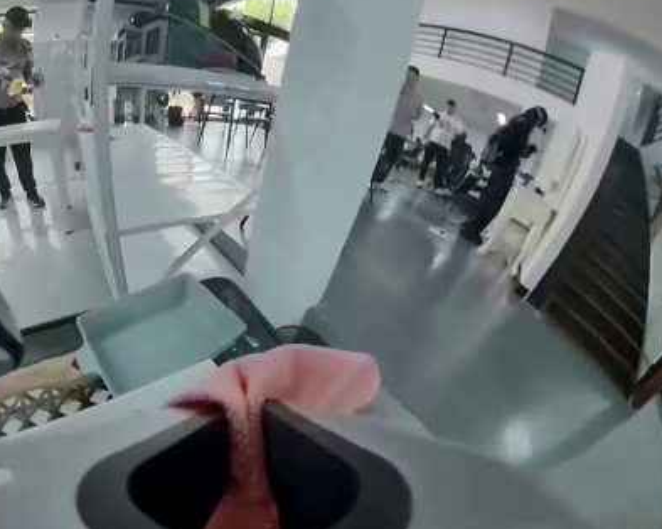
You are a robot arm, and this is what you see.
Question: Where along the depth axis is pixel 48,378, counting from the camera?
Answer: 5.7in or so.

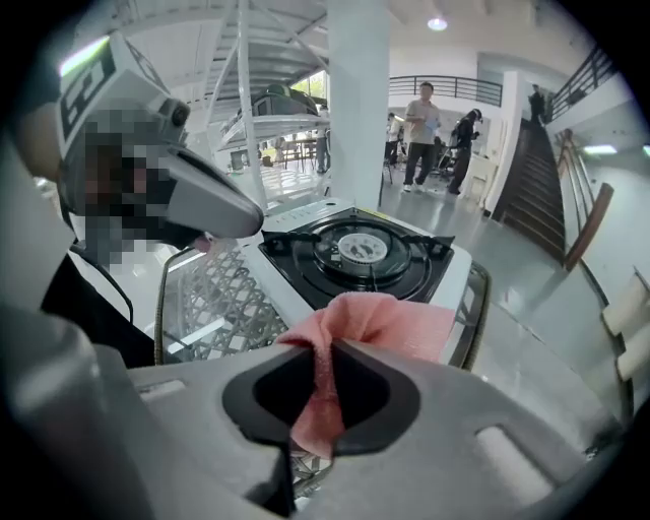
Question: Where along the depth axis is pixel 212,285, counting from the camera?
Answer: 10.9in or so.

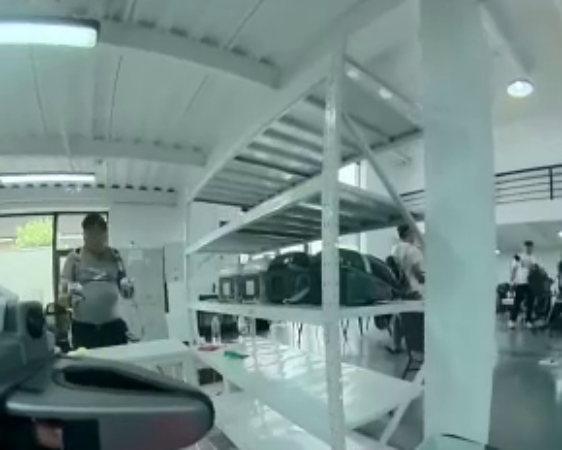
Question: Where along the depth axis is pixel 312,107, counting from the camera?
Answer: 50.2in or so.

